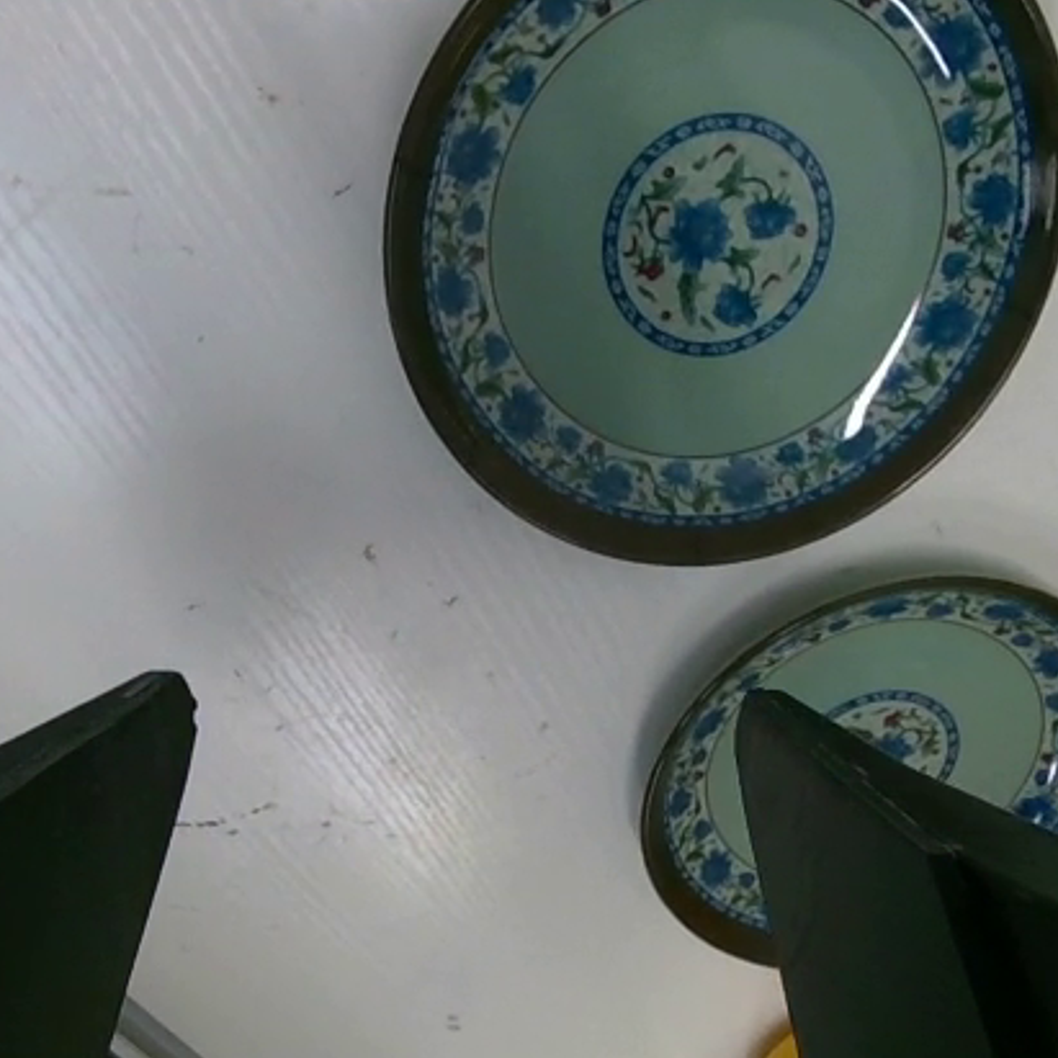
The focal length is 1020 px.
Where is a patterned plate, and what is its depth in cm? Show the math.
Position in the image: (724, 225)
Edge pixels: (387, 262), (1056, 262)
Apparent size = 1056 − 387 = 669 px
True size ≈ 15.1 cm
Distance from the camera = focal length × true size / apparent size = 1020 × 15.1 / 669 = 23.0 cm
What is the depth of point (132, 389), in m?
0.240
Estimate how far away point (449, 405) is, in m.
0.234
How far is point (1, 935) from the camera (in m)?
0.097
